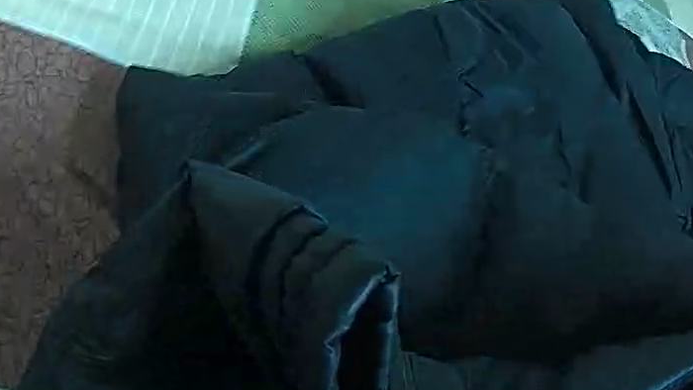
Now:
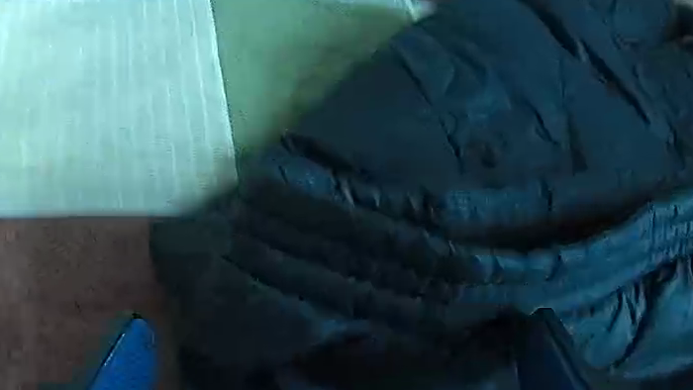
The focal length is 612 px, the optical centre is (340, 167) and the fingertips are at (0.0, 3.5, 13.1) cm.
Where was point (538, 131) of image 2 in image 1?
[553, 145]
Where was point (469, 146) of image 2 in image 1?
[476, 123]
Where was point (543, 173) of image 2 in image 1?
[544, 180]
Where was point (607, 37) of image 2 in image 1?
[656, 101]
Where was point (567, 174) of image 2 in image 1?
[569, 194]
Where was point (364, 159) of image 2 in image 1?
[365, 90]
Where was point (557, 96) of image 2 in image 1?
[585, 125]
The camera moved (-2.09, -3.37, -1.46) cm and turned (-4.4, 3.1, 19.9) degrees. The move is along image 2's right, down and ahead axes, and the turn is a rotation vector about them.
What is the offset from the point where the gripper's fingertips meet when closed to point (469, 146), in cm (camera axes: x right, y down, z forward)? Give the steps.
Same point in image 1: (476, 123)
Lens distortion: small
Corrected for the turn = (476, 123) rotated by (4.4, -3.1, -19.9) degrees = (412, 39)
Disparity in y = 39 − 146 = -107 px
Pixels from centre = 39 − 167 = -128 px
Depth = (focal length × move down − pixels from centre × move ahead) ÷ disparity = (612 × (-3.37) − (-128) × (-1.46)) ÷ (-107) = (-2062.44 − 186.88) ÷ (-107) = -2249.32 ÷ (-107) = 21.0 cm
Right of the camera = (x − centre x) × depth ÷ focal length = (469 − 340) × 21.0 ÷ 612 = 4.4 cm
Down from the camera = (y − centre y) × depth ÷ focal length = (146 − 167) × 21.0 ÷ 612 = -0.7 cm
Offset = (right, down, depth) − fingertips = (4.4, -0.7, 21.0) − (0.0, 3.5, 13.1) = (4.4, -4.2, 7.9) cm
Between the fingers? no
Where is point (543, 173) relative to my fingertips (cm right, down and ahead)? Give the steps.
Same point in image 1: (544, 180)
Lens distortion: small
Corrected for the turn = (544, 180) rotated by (4.4, -3.1, -19.9) degrees = (494, 70)
Disparity in y = 70 − 173 = -103 px
Pixels from centre = 70 − 167 = -97 px
Depth = (focal length × move down − pixels from centre × move ahead) ÷ disparity = (612 × (-3.37) − (-97) × (-1.46)) ÷ (-103) = (-2062.44 − 141.62) ÷ (-103) = -2204.06 ÷ (-103) = 21.4 cm
Right of the camera ≈ 7.4 cm
Down from the camera ≈ 0.2 cm
Offset = (right, down, depth) − fingertips = (7.4, 0.2, 21.4) − (0.0, 3.5, 13.1) = (7.4, -3.3, 8.3) cm
Between the fingers? no
